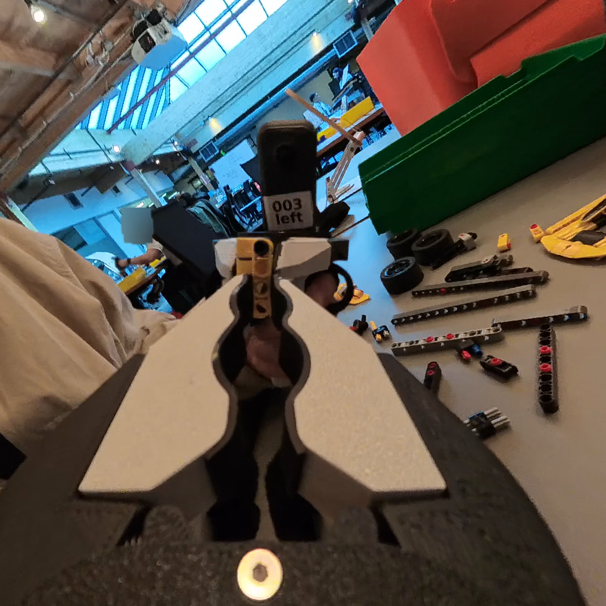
A straight line from the green bin at (493, 147) to pixel (325, 203) would be 732 mm long.
The distance from the camera to pixel (2, 365) is 276 mm.
From the lens, pixel (325, 203) is about 1189 mm away.
